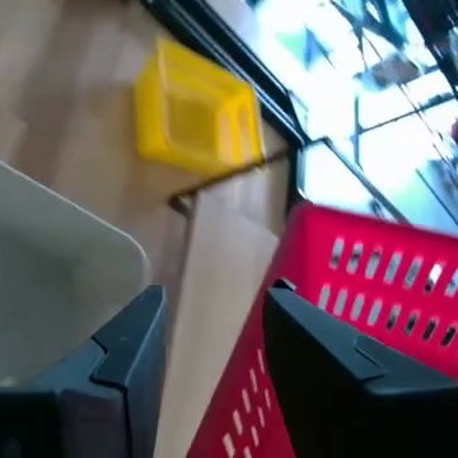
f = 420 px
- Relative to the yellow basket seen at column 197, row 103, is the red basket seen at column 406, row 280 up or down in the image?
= down
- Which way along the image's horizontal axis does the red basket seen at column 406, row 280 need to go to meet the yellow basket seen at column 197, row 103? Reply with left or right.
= left
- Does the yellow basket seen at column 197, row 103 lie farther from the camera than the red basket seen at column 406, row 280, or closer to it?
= farther
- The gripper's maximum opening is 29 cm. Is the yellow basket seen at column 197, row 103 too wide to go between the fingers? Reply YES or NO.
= NO.
